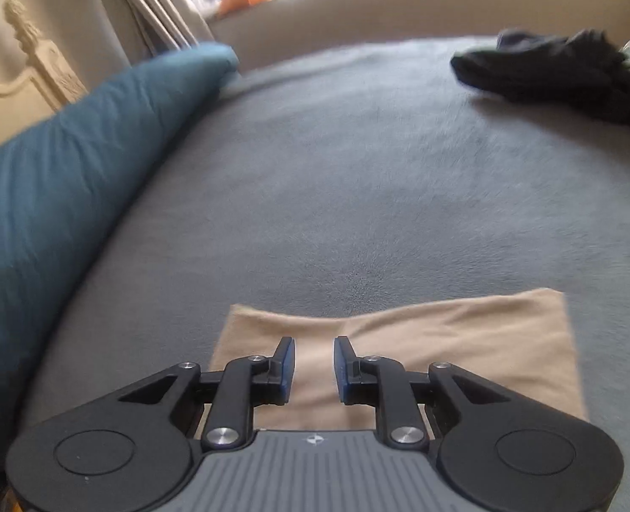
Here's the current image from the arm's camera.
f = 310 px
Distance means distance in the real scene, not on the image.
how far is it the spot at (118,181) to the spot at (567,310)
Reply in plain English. That's roughly 576 millimeters.
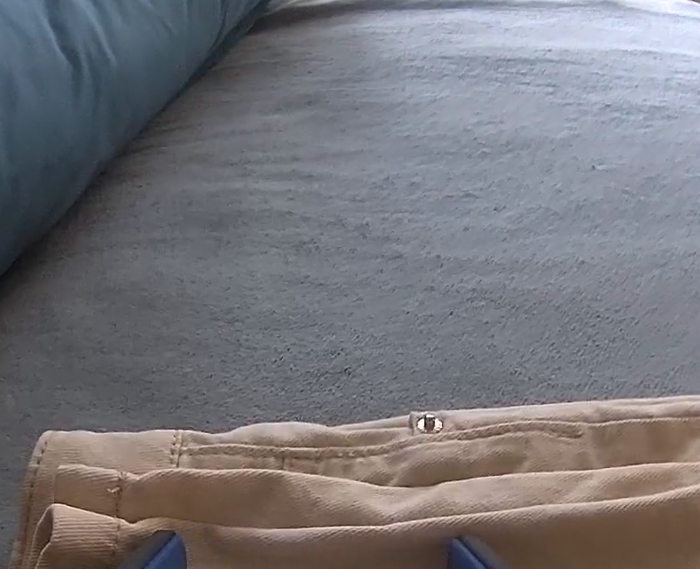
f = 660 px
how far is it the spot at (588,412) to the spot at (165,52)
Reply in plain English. That's roughly 320 millimeters.
